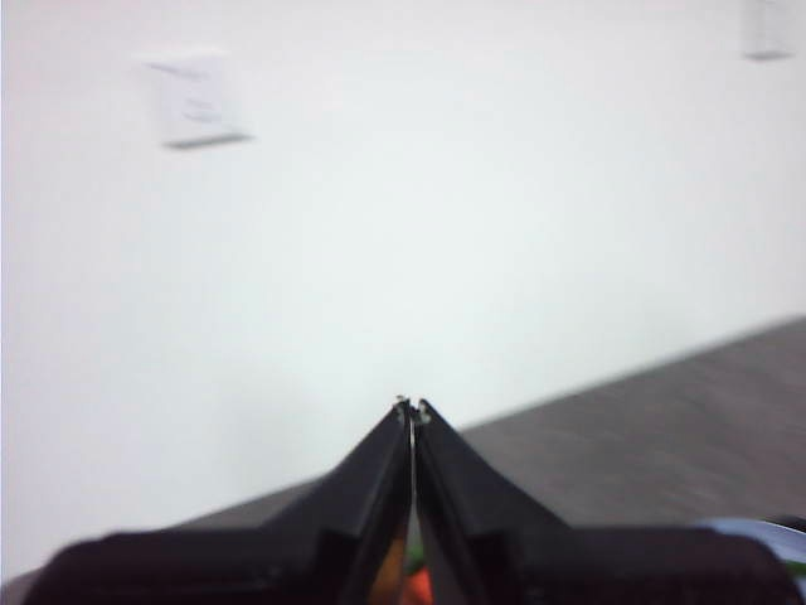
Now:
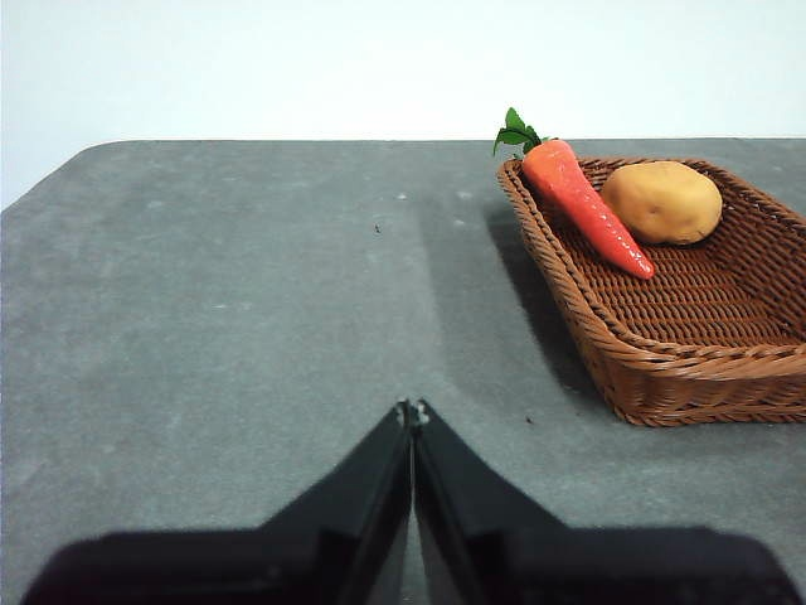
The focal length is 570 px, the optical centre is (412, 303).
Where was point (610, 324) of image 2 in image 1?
out of view
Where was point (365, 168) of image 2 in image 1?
hidden
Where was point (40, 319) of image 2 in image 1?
out of view
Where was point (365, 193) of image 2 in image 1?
out of view
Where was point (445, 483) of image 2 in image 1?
on the gripper
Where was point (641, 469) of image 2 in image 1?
out of view
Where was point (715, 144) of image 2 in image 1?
[550, 417]
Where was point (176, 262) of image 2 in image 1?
out of view
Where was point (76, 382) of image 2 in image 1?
out of view
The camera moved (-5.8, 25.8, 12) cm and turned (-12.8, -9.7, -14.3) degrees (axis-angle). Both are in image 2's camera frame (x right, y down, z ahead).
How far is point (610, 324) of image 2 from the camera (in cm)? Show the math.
Match in image 1: out of view, so can't triangulate
Depth by eye ≈ 27.2 cm
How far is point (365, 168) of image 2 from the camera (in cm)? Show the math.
Match in image 1: hidden, so can't triangulate
Depth by eye ≈ 64.3 cm
